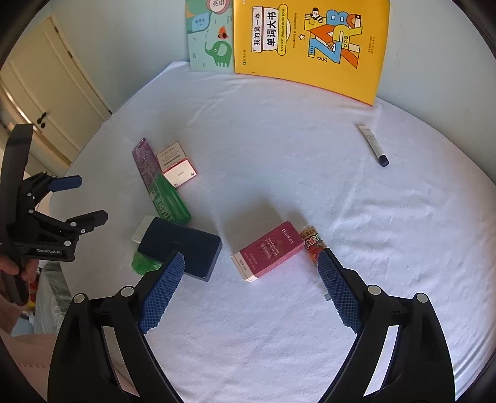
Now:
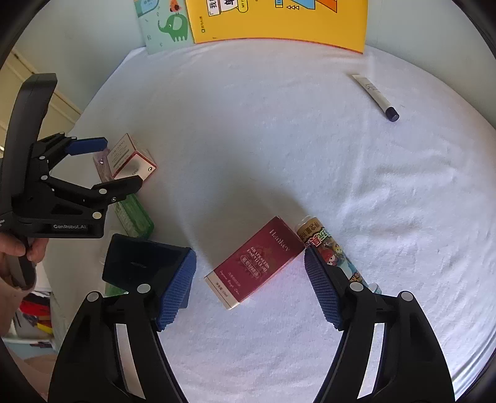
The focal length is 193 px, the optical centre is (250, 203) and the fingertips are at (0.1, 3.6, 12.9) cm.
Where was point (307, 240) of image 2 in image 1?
[306, 240]
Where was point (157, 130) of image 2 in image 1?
[200, 145]
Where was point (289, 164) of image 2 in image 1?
[300, 189]
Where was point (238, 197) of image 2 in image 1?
[261, 207]
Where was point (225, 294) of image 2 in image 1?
[245, 268]
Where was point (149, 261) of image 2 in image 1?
[185, 241]
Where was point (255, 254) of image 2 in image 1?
[270, 243]
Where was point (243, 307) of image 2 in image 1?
[253, 285]
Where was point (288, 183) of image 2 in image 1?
[297, 202]
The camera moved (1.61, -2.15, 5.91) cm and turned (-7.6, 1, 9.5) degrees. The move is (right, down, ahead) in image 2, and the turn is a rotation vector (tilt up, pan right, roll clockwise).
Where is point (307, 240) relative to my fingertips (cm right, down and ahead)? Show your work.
In image 1: (306, 240)
Lens distortion: small
Corrected for the turn = (306, 240) rotated by (7.6, -1, -9.5) degrees = (305, 205)
Parallax in y = 205 - 240 = -35 px
Pixels from centre = 205 - 203 = 2 px
Depth = (focal length * move down - pixels from centre * move ahead) / parallax = (193 * (-2.15) - 2 * 5.91) / (-35) = (-414.95 - 11.82) / (-35) = -426.77 / (-35) = 12.2 cm
Right of the camera: about 3.8 cm
Down from the camera: about 2.5 cm
Offset = (right, down, depth) - fingertips = (3.8, 2.5, 12.2) - (0.1, 3.6, 12.9) = (3.7, -1.1, -0.7) cm
If I closed now, would that point be between the fingertips? maybe
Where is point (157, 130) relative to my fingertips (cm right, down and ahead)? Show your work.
In image 1: (200, 145)
Lens distortion: too large to triangulate
Estimated depth: about 21.1 cm
Right of the camera: about -11.8 cm
Down from the camera: about -9.2 cm
Offset = (right, down, depth) - fingertips = (-11.8, -9.2, 21.1) - (0.1, 3.6, 12.9) = (-11.9, -12.8, 8.2) cm
If I closed now, would that point be between the fingertips? no
